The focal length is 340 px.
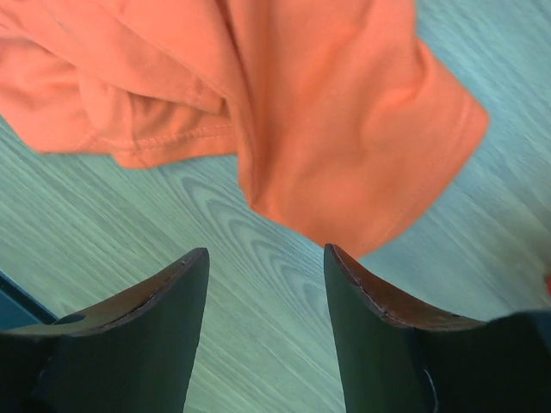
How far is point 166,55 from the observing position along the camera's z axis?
0.553 ft

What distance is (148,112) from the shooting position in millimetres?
181

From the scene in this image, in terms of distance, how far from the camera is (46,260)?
27.0cm

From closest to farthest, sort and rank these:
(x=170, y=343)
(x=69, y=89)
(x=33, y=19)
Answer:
(x=170, y=343) < (x=33, y=19) < (x=69, y=89)

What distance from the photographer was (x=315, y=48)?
0.561 ft

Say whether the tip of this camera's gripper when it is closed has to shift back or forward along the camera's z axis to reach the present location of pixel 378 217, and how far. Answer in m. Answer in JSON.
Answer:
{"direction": "forward", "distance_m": 0.038}

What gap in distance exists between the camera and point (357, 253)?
0.20 meters

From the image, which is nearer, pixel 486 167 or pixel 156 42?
pixel 156 42

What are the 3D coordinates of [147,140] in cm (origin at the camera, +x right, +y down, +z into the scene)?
(-7.2, -3.8, 18.8)

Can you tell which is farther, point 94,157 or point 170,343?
point 94,157

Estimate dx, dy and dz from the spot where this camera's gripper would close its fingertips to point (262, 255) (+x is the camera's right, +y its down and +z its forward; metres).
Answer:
(-0.005, 0.013, 0.082)

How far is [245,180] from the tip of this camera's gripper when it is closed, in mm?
51

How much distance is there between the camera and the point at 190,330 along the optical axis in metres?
0.12

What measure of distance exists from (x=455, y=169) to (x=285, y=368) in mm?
192

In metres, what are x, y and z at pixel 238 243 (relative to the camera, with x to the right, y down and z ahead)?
(-0.026, 0.023, 0.231)

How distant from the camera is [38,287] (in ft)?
0.93

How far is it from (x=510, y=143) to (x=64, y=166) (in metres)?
0.28

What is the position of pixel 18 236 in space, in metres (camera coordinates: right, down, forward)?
(-0.205, 0.022, 0.267)

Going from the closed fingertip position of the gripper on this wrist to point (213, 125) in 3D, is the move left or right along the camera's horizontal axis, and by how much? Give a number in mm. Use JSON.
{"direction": "left", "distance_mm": 31}

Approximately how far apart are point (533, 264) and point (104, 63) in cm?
26.1

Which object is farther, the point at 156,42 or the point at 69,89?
the point at 69,89

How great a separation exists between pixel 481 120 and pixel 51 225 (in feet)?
0.96

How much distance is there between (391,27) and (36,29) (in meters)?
0.18

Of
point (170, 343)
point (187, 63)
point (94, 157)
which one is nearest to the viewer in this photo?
point (170, 343)

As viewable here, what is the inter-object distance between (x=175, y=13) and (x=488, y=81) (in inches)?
6.03

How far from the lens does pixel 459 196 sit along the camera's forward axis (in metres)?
0.19

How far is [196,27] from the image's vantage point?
5.74 inches
